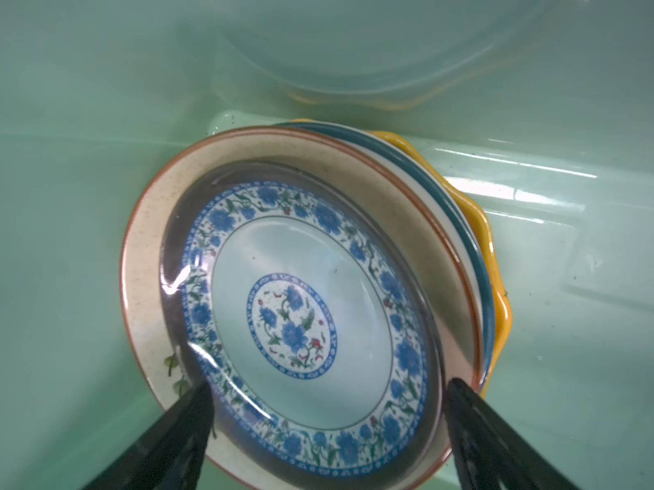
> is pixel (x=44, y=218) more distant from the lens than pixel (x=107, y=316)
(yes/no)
no
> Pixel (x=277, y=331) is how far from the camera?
14.9 cm
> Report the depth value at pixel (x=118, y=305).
15.0 cm
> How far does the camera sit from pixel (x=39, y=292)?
11.4 cm
